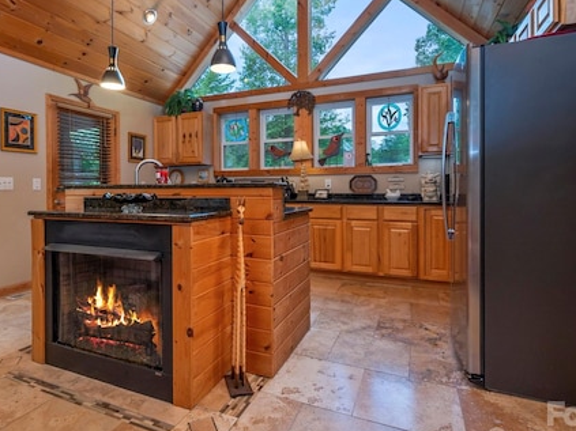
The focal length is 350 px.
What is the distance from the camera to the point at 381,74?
4369 mm

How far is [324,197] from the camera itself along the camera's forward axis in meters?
4.62

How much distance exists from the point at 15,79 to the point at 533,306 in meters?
4.70

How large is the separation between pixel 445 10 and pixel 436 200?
89.6 inches

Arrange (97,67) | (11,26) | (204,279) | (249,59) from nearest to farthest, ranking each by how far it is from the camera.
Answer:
(204,279) < (11,26) < (97,67) < (249,59)

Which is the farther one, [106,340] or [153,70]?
[153,70]

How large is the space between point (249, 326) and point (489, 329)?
1283 mm

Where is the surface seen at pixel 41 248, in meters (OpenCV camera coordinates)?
(-1.51, 0.20, 1.97)

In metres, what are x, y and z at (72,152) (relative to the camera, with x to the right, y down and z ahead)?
(-2.72, -0.80, 4.04)

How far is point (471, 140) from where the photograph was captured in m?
1.95

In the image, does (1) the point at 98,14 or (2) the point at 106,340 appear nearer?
(2) the point at 106,340

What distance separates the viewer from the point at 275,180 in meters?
4.94

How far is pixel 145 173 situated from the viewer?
204 inches

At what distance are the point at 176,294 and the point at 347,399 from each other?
3.35 feet

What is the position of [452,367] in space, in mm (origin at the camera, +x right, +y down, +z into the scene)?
(959, 892, 2242)

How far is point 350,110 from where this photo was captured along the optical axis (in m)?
4.63

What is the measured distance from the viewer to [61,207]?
3823mm

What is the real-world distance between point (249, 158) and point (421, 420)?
3976mm

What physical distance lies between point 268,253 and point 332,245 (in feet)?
7.48

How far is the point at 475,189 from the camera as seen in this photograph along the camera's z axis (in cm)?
195

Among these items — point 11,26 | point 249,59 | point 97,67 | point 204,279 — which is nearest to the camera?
point 204,279

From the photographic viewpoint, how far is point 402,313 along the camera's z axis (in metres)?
3.18
